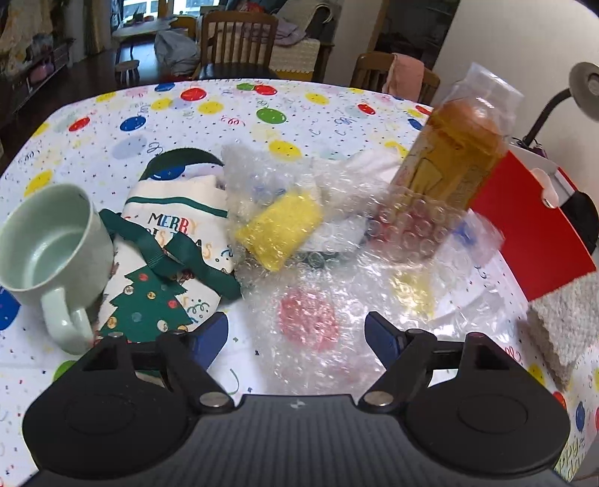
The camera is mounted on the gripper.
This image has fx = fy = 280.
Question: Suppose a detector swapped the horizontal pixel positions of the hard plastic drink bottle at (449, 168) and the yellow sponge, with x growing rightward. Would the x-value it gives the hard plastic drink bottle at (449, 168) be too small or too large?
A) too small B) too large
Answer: A) too small

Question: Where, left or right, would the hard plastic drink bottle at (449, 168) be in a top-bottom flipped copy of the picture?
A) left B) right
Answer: B) right

